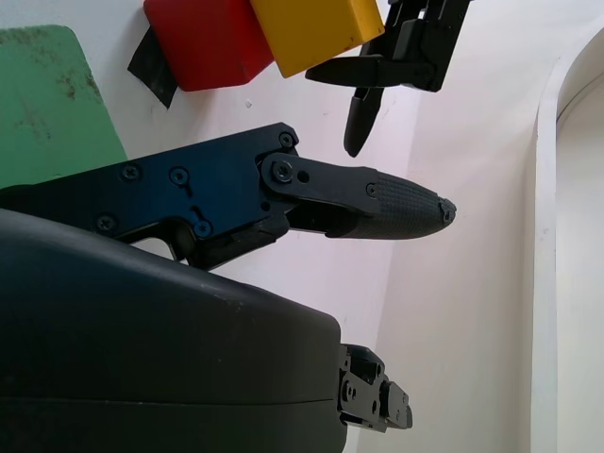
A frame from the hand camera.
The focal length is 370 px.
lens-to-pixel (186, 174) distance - 8 centimetres
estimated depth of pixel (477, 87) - 81 centimetres
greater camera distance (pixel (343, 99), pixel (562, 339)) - pixel (562, 339)
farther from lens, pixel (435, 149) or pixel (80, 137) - pixel (435, 149)
